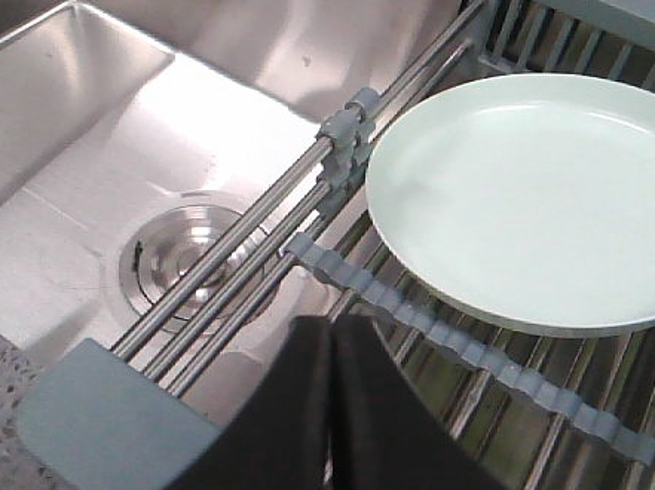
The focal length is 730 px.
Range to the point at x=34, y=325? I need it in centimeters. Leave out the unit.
45
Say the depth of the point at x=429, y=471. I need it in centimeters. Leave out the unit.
8
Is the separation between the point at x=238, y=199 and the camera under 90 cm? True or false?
true
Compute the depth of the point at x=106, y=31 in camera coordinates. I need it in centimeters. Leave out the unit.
62
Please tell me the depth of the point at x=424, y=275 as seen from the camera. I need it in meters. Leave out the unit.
0.31
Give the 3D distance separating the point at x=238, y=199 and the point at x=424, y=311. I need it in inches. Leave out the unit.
9
